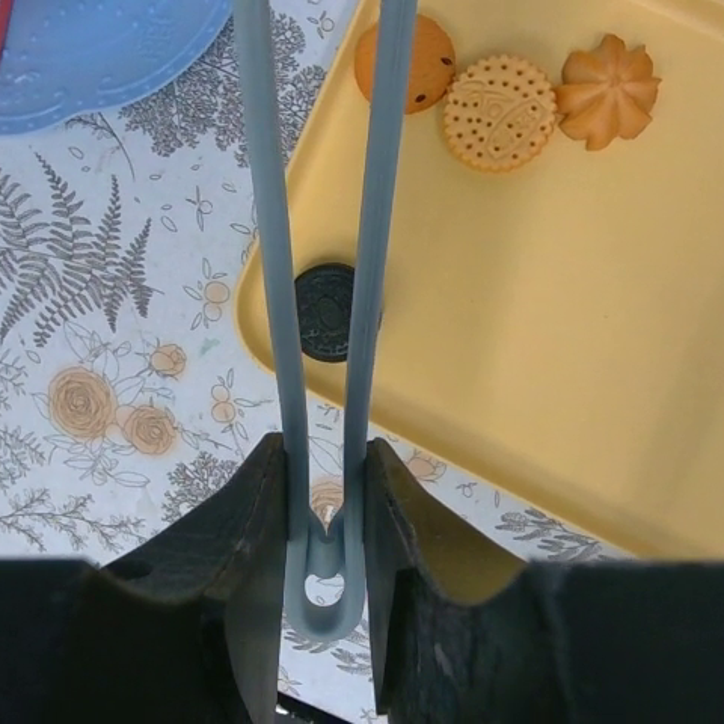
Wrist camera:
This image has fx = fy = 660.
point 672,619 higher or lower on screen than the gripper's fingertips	lower
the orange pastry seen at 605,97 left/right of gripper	right
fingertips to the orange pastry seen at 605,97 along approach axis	17.7 cm
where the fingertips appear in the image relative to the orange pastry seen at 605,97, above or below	below
